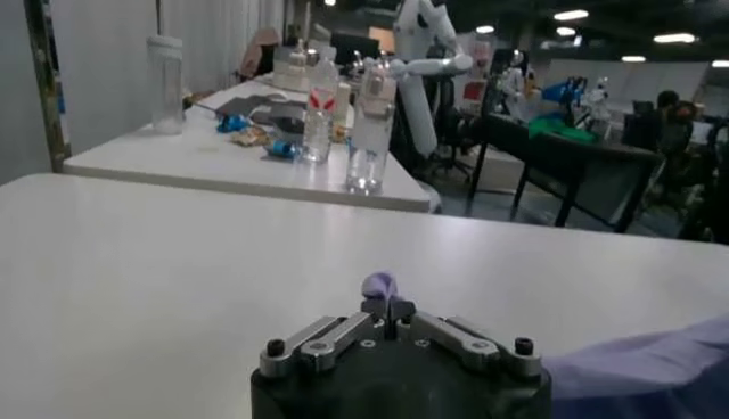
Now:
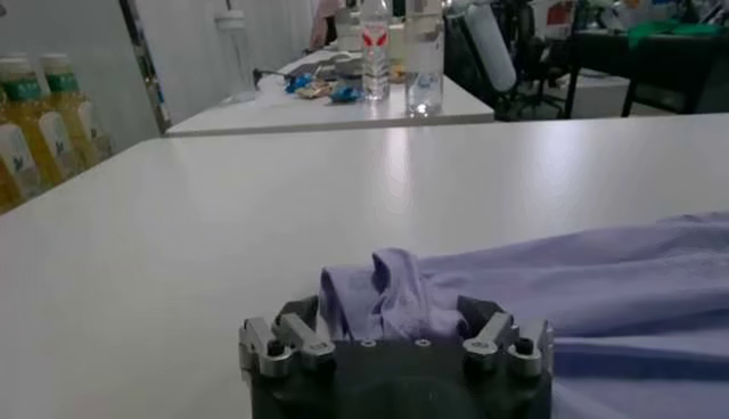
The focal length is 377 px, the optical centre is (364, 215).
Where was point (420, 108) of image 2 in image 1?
[361, 183]
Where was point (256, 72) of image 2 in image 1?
[186, 103]
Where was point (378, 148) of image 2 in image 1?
[321, 231]
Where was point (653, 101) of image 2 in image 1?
[541, 184]
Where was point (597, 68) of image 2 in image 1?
[501, 148]
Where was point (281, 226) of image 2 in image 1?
[213, 337]
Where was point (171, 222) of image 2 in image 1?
[63, 318]
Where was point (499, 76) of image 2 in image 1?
[422, 141]
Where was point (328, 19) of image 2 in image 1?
[263, 47]
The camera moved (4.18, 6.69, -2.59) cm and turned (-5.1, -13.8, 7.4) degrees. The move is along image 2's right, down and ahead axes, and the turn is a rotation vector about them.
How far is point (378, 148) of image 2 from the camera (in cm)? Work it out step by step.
In image 1: (321, 231)
Lens distortion: small
Corrected for the turn = (321, 231) rotated by (5.1, 13.8, -7.4) degrees = (412, 197)
Parallax in y = 197 - 148 = 49 px
Pixels from centre = 197 - 215 = -18 px
Depth = (focal length × move down - pixels from centre × move ahead) / parallax = (377 × 6.69 - (-18) × (-2.59)) / 49 = (2522.13 - 46.62) / 49 = 2475.51 / 49 = 50.5 cm
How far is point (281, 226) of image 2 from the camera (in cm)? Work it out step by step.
In image 1: (213, 337)
Lens distortion: small
Corrected for the turn = (213, 337) rotated by (5.1, 13.8, -7.4) degrees = (326, 306)
Parallax in y = 306 - 226 = 80 px
Pixels from centre = 306 - 215 = 91 px
Depth = (focal length × move down - pixels from centre × move ahead) / parallax = (377 × 6.69 - 91 × (-2.59)) / 80 = (2522.13 - (-235.69)) / 80 = 2757.82 / 80 = 34.5 cm
